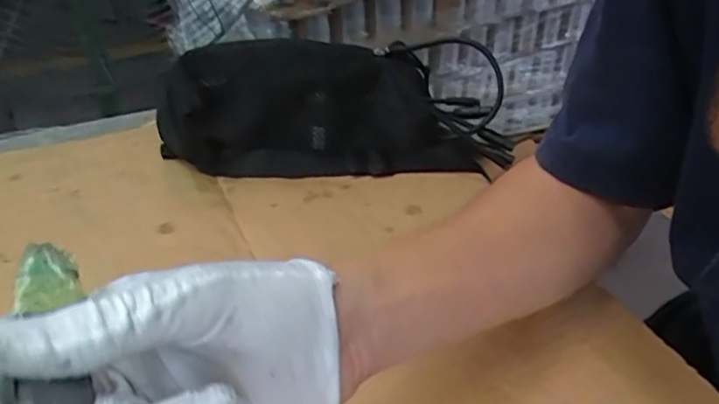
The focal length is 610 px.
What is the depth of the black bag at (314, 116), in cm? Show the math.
Endpoints: (159, 107), (499, 107)
Actual size ≈ 28.3 cm
Size in pixels = 499 − 159 = 340 px
Depth = focal length × actual size ÷ size in pixels = 610 × 28.3 ÷ 340 = 50.8 cm
